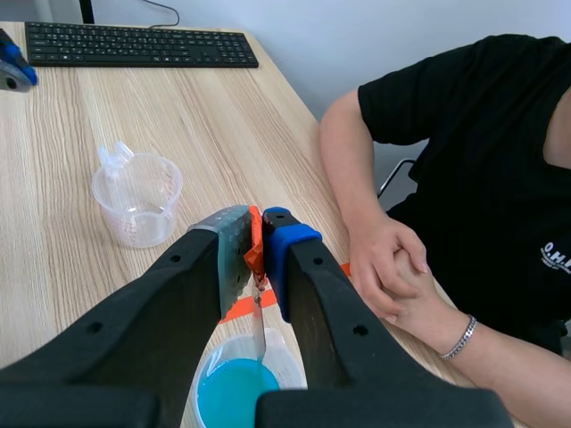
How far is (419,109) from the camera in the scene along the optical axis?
1.842 ft

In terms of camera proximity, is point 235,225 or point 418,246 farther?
point 418,246

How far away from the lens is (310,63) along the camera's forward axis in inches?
34.17

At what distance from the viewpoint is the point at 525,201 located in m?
0.49

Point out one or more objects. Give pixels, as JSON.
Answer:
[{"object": "orange-red tag", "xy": [253, 250]}]

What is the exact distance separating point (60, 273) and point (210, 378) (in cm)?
21.0

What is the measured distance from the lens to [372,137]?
62.5cm

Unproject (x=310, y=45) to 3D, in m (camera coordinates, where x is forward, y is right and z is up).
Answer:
(0.838, 0.046, 0.402)

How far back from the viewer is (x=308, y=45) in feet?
2.75

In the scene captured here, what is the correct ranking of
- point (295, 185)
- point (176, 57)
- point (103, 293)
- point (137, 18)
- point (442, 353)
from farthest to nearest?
1. point (137, 18)
2. point (176, 57)
3. point (295, 185)
4. point (442, 353)
5. point (103, 293)

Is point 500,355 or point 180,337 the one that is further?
point 500,355

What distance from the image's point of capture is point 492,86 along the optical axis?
495 mm

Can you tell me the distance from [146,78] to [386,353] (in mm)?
696

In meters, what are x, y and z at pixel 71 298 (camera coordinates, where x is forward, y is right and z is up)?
(0.376, -0.238, -0.094)

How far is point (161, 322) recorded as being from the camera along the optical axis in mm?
74

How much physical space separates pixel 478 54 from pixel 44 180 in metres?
0.63

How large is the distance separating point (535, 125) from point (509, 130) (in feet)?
0.10

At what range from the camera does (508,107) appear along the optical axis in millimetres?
483
